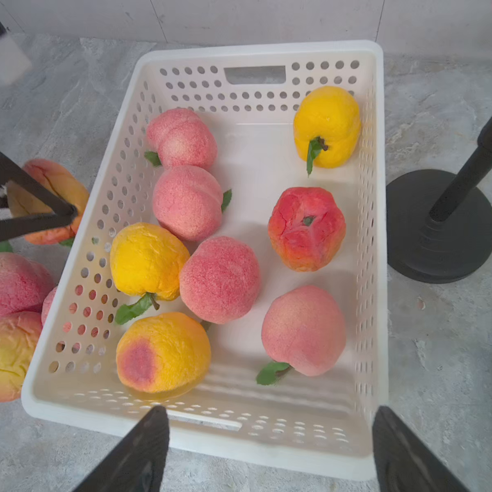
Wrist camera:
toward the orange-pink peach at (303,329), the camera-relative depth direction for the basket at (270,80): closer
Left/right direction to push the basket at (270,80) to the black stand at (440,212): right.
Shifting the black stand at (440,212) onto where the orange-pink peach at (303,329) is means going, along the camera's axes, 13 cm left, 9 cm down and 5 cm back.
In this shot, the vertical image direction of the orange-pink peach with respect to the basket at (270,80) is down.
